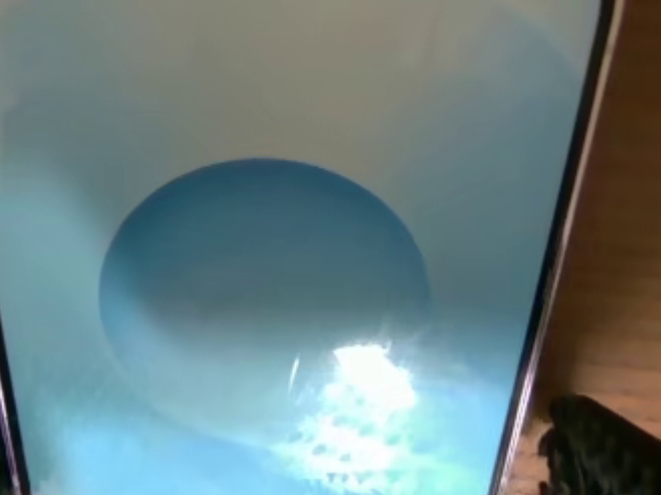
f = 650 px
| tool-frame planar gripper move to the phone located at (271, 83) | Left by 0.001 meters and up by 0.052 meters |
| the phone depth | 0.071 meters |
